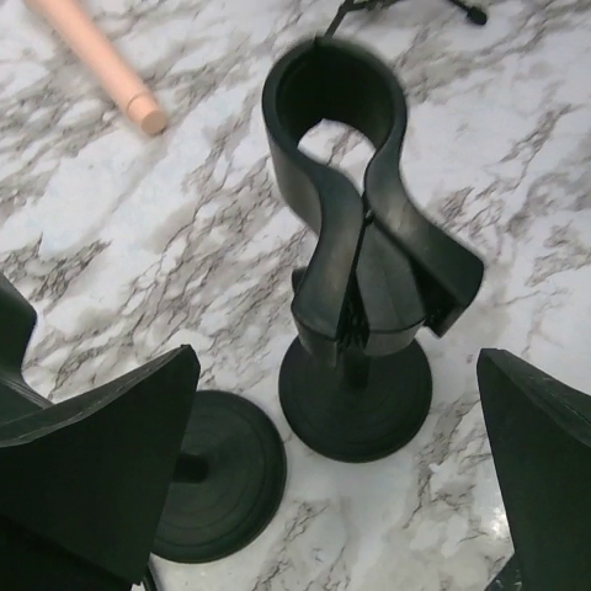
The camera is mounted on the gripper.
Relative to the fingertips, is the peach-coloured handheld microphone at pixel (118, 85) or the black round-based stand at pixel (230, 470) nearer?
Answer:
The black round-based stand.
